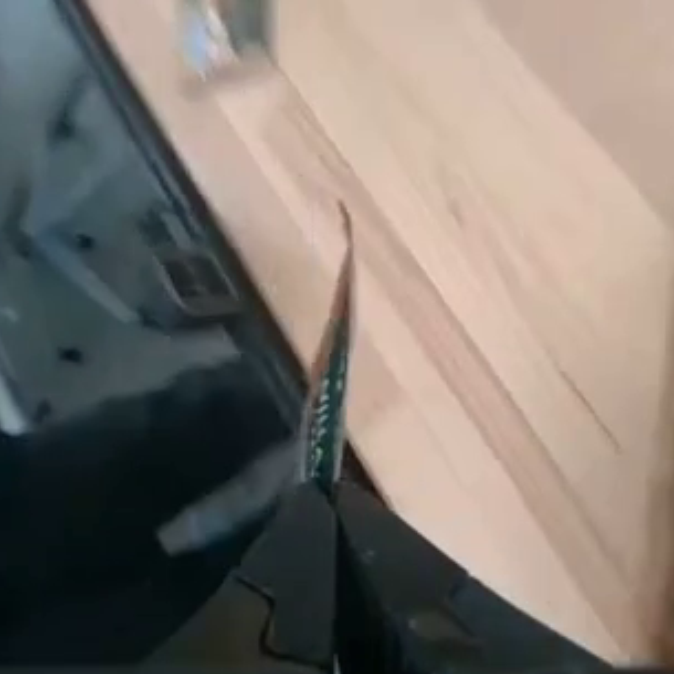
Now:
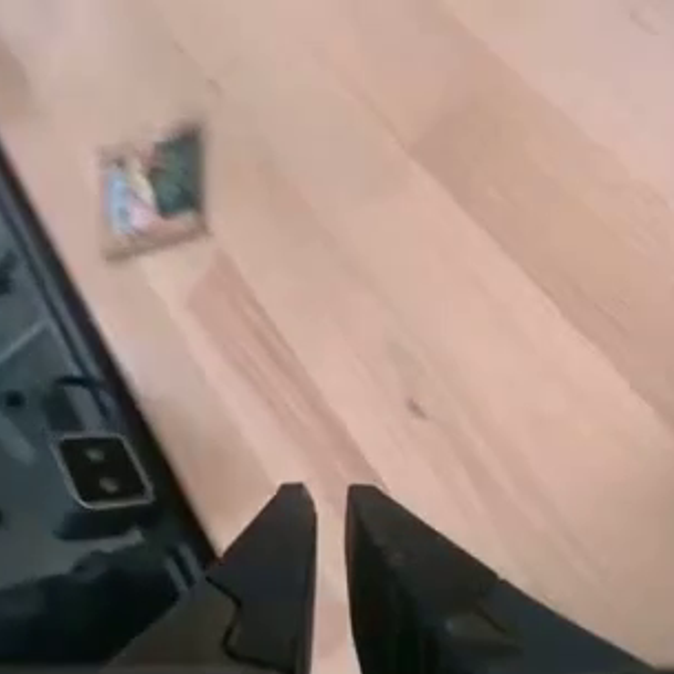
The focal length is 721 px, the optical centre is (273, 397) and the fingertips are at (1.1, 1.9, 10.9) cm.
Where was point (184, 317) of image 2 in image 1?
[257, 145]
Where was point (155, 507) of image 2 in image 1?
[242, 314]
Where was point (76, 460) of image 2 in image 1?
[174, 271]
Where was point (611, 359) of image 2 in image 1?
[618, 164]
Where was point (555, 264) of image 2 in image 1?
[576, 81]
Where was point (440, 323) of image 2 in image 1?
[478, 140]
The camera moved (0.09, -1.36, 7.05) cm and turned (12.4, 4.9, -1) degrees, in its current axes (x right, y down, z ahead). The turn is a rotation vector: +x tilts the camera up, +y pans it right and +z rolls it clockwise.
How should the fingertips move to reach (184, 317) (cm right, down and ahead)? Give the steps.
In image 1: (257, 145)
Lens distortion: small
With the camera's turn undone = (257, 145) rotated by (-12.4, -4.9, 1) degrees = (200, 309)
Shift in x = 200 - 184 = 16 px
Pixels from centre = 200 - 273 = -73 px
Depth = (focal length * move right - pixels from centre * move ahead) / shift = (721 * 0.09 - (-73) * 7.05) / 16 = (64.89 - (-514.65)) / 16 = 579.54 / 16 = 36.2 cm
Right of the camera = (x - centre x) * depth / focal length = (184 - 273) * 36.2 / 721 = -4.5 cm
Down from the camera = (y - centre y) * depth / focal length = (317 - 397) * 36.2 / 721 = -4.0 cm
Offset = (right, down, depth) - fingertips = (-4.5, -4.0, 36.2) - (1.1, 1.9, 10.9) = (-5.6, -5.9, 25.3) cm
Between the fingers? no
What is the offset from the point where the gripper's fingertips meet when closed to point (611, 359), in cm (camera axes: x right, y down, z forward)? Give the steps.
In image 1: (618, 164)
Lens distortion: small
With the camera's turn undone = (618, 164) rotated by (-12.4, -4.9, 1) degrees = (535, 338)
Shift in x = 535 - 611 = -76 px
Pixels from centre = 535 - 273 = 262 px
Depth = (focal length * move right - pixels from centre * move ahead) / shift = (721 * 0.09 - 262 * 7.05) / (-76) = (64.89 - 1847.1) / (-76) = -1782.21 / (-76) = 23.5 cm
Right of the camera = (x - centre x) * depth / focal length = (611 - 273) * 23.5 / 721 = 11.0 cm
Down from the camera = (y - centre y) * depth / focal length = (359 - 397) * 23.5 / 721 = -1.2 cm
Offset = (right, down, depth) - fingertips = (11.0, -1.2, 23.5) - (1.1, 1.9, 10.9) = (9.9, -3.1, 12.6) cm
Between the fingers? no
